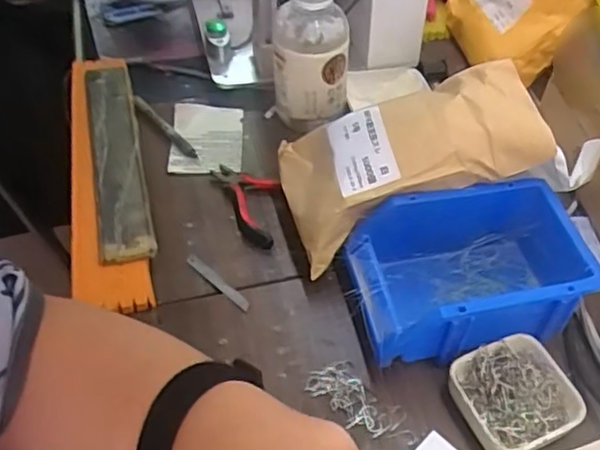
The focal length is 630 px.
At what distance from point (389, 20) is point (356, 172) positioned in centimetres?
30.0

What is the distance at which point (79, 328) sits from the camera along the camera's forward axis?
0.365 metres

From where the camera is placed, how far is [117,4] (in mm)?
845

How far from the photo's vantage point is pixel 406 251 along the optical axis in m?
0.546

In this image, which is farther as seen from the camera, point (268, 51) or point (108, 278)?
point (268, 51)

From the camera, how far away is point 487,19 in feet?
2.350

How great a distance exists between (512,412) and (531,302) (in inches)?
3.21

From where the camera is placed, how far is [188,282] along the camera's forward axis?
0.552m

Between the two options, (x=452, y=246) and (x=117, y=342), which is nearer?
(x=117, y=342)

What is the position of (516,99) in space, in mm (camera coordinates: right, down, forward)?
(177, -103, 501)

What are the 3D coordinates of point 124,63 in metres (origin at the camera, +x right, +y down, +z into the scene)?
(-0.194, -0.180, 0.739)

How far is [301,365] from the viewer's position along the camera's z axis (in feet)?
1.624

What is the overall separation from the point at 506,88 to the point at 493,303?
0.184 m

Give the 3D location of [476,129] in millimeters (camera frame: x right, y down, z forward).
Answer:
(144, -78, 502)

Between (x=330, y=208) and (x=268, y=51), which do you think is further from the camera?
(x=268, y=51)

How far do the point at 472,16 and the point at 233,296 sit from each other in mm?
460

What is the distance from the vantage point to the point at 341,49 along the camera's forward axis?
624 mm

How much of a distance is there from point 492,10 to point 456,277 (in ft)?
1.200

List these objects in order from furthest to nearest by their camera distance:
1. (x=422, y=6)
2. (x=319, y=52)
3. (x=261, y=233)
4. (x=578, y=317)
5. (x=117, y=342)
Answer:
1. (x=422, y=6)
2. (x=319, y=52)
3. (x=261, y=233)
4. (x=578, y=317)
5. (x=117, y=342)

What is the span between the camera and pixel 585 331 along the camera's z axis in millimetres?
504

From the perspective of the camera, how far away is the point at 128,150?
2.090ft

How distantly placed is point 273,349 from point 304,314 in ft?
0.144

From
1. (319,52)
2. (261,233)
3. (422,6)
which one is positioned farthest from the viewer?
(422,6)
